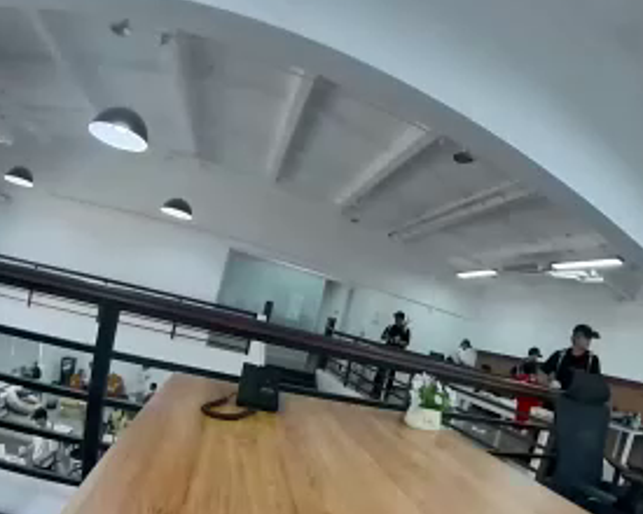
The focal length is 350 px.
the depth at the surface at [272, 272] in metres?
approximately 7.19 m
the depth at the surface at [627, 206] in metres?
approximately 1.91 m
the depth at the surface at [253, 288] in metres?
approximately 7.05 m
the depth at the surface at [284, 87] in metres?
approximately 4.31 m
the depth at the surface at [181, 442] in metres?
approximately 0.59 m
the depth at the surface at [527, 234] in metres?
approximately 5.27 m
